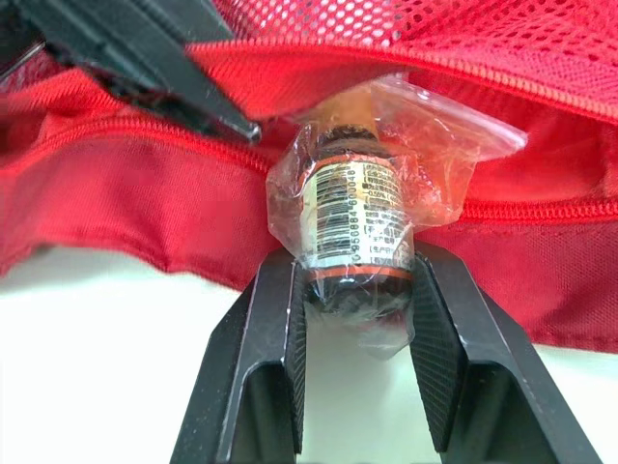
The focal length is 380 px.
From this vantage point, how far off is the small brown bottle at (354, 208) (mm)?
Along the camera's viewing axis, the small brown bottle at (354, 208) is 78 mm out.
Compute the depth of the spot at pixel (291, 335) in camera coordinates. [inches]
Seen from the camera, the spot at pixel (291, 335) lies at a depth of 2.5 in.
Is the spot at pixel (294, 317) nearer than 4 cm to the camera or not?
no
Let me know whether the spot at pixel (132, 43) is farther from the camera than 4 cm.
yes
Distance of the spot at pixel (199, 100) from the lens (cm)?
Seen from the camera, the spot at pixel (199, 100) lies at a depth of 8.1 cm.
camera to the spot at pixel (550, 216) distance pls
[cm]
The spot at pixel (550, 216) is at a depth of 9.3 cm.
